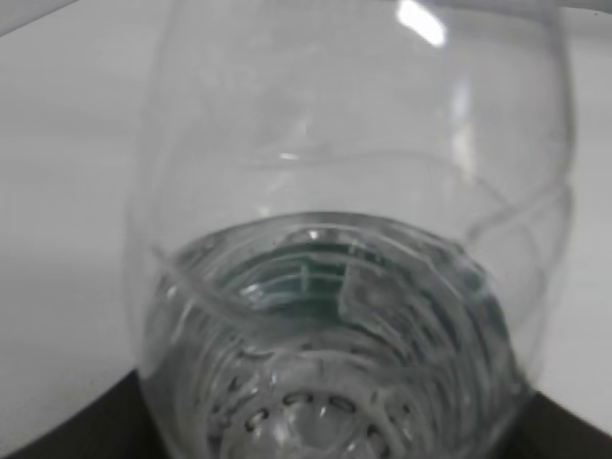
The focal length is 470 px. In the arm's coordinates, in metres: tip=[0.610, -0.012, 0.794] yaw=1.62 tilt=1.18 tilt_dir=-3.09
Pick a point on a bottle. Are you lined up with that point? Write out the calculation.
Bottle: pixel (354, 259)
Spot straight below the gripper: (312, 434)
Offset right in the picture: about 0.016 m
Offset up in the picture: about 0.063 m
Picture right, in the arm's axes = (cos(yaw), sin(yaw)) = (cos(1.62), sin(1.62)) = (-0.049, 0.999)
Picture up, in the arm's axes = (-sin(yaw), cos(yaw)) = (-0.999, -0.049)
Move = offset right * picture right + offset up * picture up = 0.016 * (-0.049, 0.999) + 0.063 * (-0.999, -0.049) = (-0.064, 0.013) m
Goal = tip + move = (0.610, -0.012) + (-0.064, 0.013) = (0.546, 0.001) m
Length of the move = sqrt((-0.064)^2 + 0.013^2) = 0.065 m
Lined up (within 0.02 m)? 0.065 >= 0.02, so no
